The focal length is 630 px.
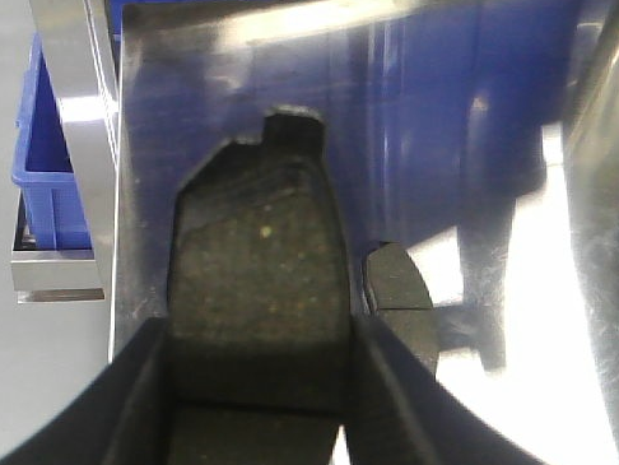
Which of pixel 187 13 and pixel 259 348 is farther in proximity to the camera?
pixel 187 13

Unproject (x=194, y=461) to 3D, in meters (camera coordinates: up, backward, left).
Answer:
(-0.041, -0.115, 0.021)

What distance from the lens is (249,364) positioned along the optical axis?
109 millimetres

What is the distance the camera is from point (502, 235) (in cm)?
42.5

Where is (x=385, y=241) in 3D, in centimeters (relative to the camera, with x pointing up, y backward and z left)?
(-0.6, -41.5, -4.9)

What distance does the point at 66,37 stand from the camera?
587 mm

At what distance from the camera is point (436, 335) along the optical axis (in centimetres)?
36.8

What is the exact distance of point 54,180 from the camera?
31.91 inches

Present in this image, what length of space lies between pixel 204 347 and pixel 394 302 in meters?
0.282

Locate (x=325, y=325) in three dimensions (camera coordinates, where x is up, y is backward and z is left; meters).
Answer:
(-0.016, -0.108, -0.003)

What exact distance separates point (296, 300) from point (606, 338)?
0.323 meters

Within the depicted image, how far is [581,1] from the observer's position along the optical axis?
62.8 cm

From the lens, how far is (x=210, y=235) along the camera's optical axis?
10.7 cm

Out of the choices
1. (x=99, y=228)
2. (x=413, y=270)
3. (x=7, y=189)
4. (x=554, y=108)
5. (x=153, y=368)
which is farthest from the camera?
(x=7, y=189)

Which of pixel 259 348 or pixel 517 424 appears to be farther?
pixel 517 424

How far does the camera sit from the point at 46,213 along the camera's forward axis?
2.864 feet

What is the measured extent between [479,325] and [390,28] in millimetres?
309

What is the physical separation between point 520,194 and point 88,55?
42.4cm

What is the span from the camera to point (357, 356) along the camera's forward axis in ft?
0.355

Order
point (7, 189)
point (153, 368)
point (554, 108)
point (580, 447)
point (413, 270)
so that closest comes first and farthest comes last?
1. point (153, 368)
2. point (580, 447)
3. point (413, 270)
4. point (554, 108)
5. point (7, 189)

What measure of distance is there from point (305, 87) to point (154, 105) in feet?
0.402

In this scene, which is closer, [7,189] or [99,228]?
[99,228]

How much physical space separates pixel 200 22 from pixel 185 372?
0.506 meters
